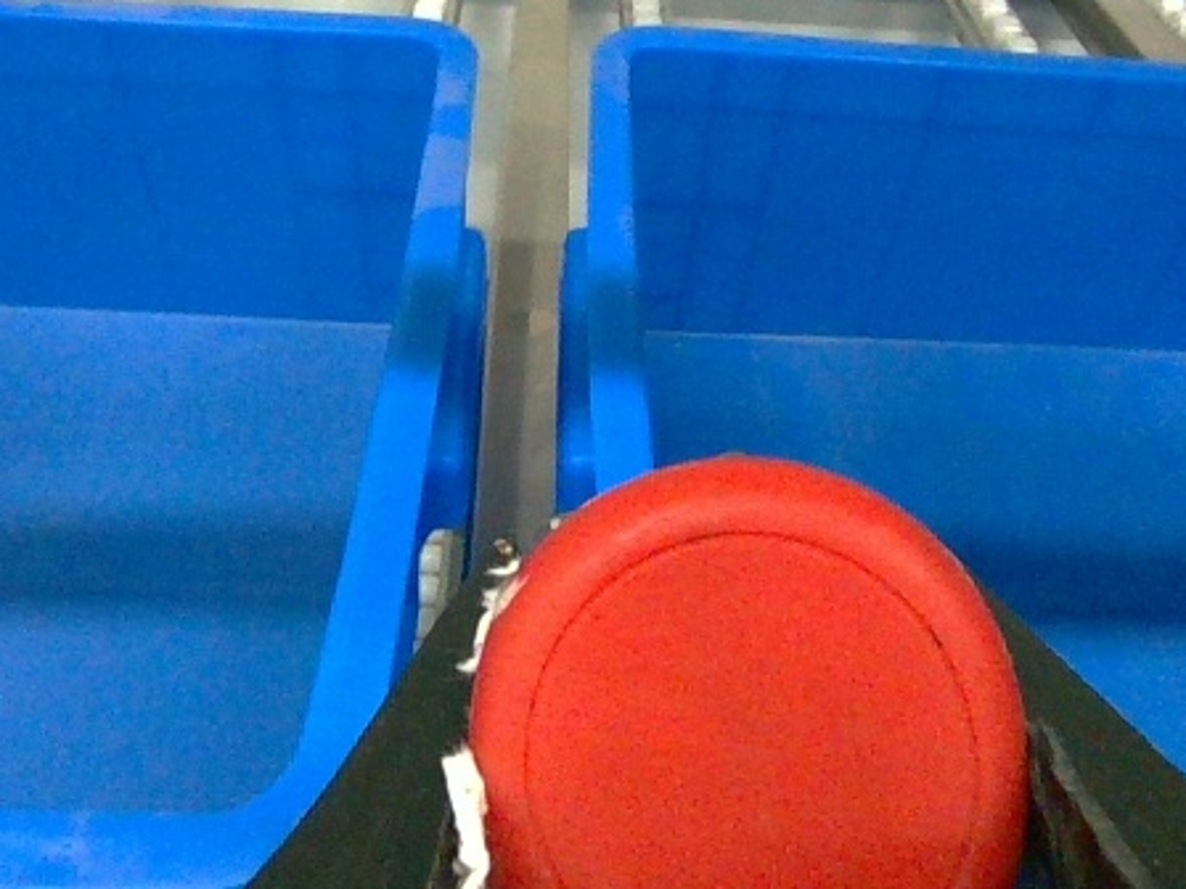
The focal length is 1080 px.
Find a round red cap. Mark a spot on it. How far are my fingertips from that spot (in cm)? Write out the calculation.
Where the fingertips would meet: at (710, 577), depth ~ 10.0 cm
Round red cap: at (753, 723), depth ~ 6.8 cm
Ahead = object depth - fingertip depth = 6.8 - 10.0 = -3.2 cm
Right of the fingertips ~ 0.0 cm
Down from the fingertips ~ 0.2 cm
Distance = sqrt(ahead**2 + right**2 + down**2) = sqrt((-3.2)**2 + 0.0**2 + 0.2**2) = 3.2 cm
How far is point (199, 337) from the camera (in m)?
0.498
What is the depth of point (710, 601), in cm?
6.9
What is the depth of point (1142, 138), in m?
0.457
